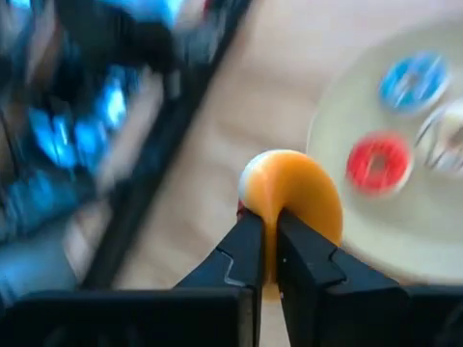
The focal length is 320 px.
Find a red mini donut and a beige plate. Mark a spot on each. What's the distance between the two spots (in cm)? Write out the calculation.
Red mini donut: at (378, 167), depth ≈ 23.8 cm
Beige plate: at (460, 230), depth ≈ 20.8 cm
Difference in the image plane ≈ 6.0 cm
Depth difference = 23.8 - 20.8 = 3.0 cm
Total distance = sqrt(difference in the image plane^2 + depth difference^2) = sqrt(6.0^2 + 3.0^2) = 6.7 cm
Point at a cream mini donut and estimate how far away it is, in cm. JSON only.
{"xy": [460, 138], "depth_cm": 21.1}
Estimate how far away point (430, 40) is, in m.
0.250
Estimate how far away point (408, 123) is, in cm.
24.8
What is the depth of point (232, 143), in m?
0.365
